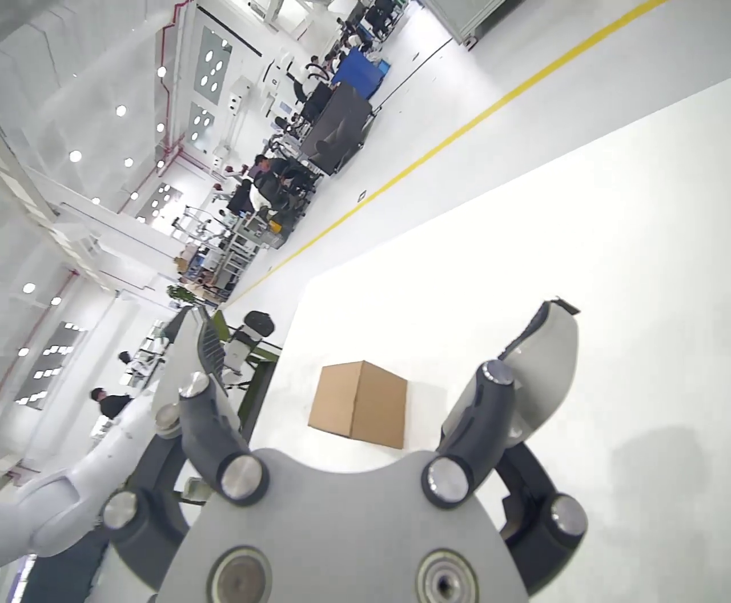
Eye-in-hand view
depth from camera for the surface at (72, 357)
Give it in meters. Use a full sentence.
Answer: The camera's distance to the surface at (72, 357) comes out to 4.67 m.
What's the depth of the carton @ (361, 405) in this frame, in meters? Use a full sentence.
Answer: The distance between the lens and the carton @ (361, 405) is 0.30 m.
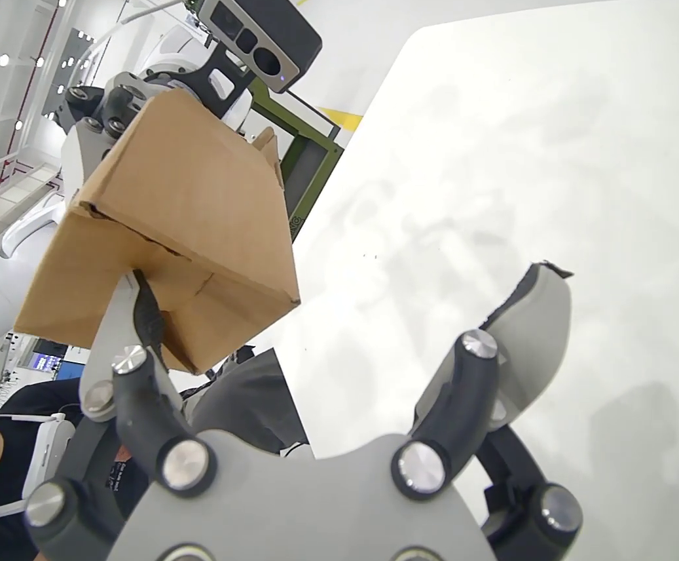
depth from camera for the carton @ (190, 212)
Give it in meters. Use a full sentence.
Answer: The camera's distance to the carton @ (190, 212) comes out to 0.11 m.
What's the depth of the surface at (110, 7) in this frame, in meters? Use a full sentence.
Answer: The distance between the lens and the surface at (110, 7) is 4.24 m.
